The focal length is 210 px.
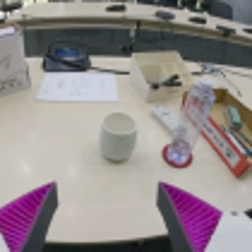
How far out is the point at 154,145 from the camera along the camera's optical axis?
595 mm

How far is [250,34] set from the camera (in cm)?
218.8

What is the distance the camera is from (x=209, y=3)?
203.83 inches

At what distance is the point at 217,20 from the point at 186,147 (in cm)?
269.6

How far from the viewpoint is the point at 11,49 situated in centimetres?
58.7

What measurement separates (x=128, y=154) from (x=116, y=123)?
0.274 ft

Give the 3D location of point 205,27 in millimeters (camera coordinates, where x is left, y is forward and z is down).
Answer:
(-865, 1940, -1018)

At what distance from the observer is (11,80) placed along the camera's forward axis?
0.66m

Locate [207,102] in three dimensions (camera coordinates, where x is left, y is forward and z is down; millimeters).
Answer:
(-174, 420, -48)

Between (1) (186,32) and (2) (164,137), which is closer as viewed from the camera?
(2) (164,137)

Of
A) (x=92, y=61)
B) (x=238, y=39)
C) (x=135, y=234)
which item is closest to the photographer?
(x=135, y=234)

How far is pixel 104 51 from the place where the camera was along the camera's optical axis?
2037 millimetres

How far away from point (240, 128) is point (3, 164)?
76.2 centimetres

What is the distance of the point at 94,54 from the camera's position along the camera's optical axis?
2.04 meters

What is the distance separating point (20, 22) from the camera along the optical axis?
5.291 ft

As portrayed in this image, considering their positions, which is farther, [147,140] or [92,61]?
[92,61]

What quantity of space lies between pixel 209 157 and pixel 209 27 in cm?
192.2

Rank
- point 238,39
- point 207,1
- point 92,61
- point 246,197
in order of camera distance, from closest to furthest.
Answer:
point 246,197
point 92,61
point 238,39
point 207,1

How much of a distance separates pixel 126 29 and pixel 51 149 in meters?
1.99

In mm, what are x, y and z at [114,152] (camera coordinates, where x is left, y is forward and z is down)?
(28, 502, 64)

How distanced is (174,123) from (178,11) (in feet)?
8.28

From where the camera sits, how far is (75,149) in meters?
0.55

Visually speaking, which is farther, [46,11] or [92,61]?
[46,11]
